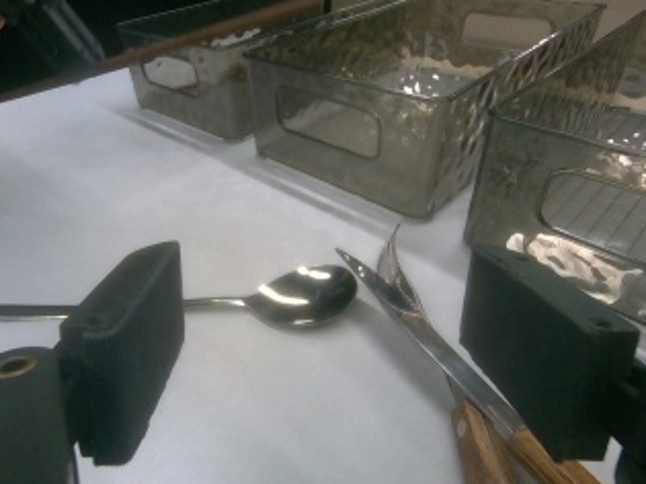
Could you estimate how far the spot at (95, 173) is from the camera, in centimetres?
32.8
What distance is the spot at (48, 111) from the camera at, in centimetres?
42.5
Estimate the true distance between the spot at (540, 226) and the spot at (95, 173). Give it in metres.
0.301
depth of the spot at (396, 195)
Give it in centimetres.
27.2
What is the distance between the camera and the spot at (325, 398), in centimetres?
18.1
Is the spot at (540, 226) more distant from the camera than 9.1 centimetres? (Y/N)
Y
